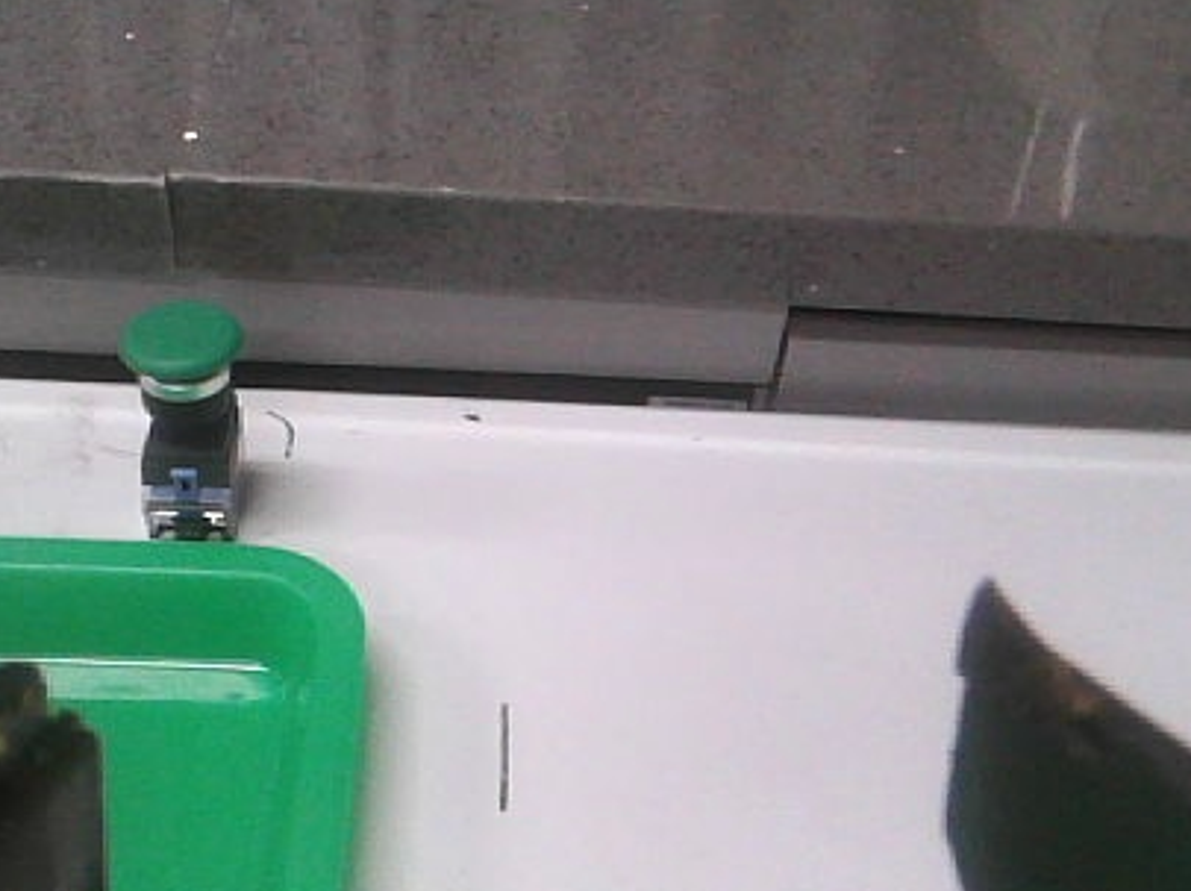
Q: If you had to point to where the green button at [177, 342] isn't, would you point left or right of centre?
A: Right.
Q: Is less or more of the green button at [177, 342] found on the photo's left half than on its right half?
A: More.
